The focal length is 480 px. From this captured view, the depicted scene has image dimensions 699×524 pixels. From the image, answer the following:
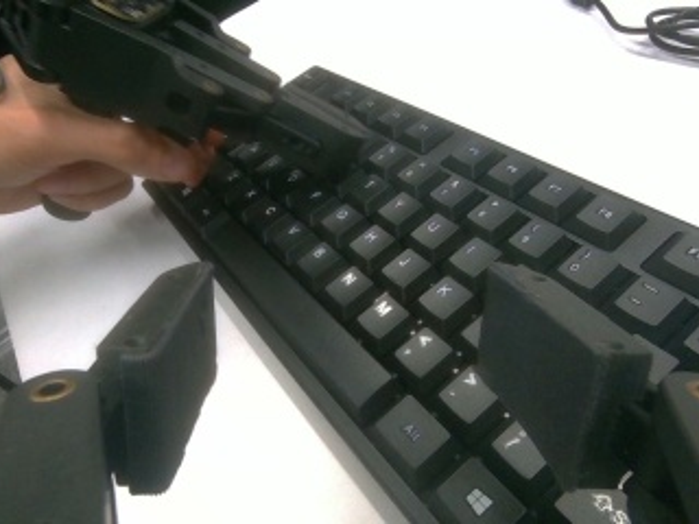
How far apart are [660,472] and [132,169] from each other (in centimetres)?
20.3

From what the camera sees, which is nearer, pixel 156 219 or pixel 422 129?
pixel 422 129

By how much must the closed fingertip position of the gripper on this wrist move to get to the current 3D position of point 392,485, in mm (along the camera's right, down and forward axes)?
(13, 55, 19)

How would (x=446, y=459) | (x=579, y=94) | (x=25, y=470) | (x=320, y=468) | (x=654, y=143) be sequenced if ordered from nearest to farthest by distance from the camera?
(x=25, y=470)
(x=446, y=459)
(x=320, y=468)
(x=654, y=143)
(x=579, y=94)

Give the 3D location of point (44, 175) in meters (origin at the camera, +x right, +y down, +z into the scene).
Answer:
(-0.140, -0.040, 0.205)

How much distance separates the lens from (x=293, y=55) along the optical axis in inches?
13.52

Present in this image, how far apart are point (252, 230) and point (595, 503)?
0.507 ft

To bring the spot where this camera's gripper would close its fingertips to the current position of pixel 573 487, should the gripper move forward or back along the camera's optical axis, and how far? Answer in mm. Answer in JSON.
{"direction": "back", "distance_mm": 37}

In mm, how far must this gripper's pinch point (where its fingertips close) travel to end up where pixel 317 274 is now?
67

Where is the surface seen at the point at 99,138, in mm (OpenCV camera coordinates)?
(-105, -52, 190)

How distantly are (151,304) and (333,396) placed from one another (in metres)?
0.09

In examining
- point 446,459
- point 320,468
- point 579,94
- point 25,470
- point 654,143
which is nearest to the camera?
point 25,470

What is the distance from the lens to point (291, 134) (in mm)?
195

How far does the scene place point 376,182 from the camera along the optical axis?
20.2 centimetres

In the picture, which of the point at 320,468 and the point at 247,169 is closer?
the point at 320,468

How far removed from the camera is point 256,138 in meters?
0.20

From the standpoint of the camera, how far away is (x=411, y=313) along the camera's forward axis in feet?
0.54

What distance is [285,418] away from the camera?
0.17 metres

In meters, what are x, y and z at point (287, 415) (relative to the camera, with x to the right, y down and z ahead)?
(-0.022, 0.055, 0.167)

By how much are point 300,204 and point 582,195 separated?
0.354 feet

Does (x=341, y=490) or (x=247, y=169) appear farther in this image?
(x=247, y=169)

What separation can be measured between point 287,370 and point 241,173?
0.11 meters

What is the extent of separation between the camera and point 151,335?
0.07 meters

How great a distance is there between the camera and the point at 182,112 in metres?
0.17

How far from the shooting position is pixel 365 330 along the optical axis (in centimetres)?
15.9

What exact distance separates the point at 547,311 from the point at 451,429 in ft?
0.23

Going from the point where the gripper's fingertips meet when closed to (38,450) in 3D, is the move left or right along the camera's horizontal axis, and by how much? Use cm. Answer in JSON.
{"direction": "left", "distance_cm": 3.4}
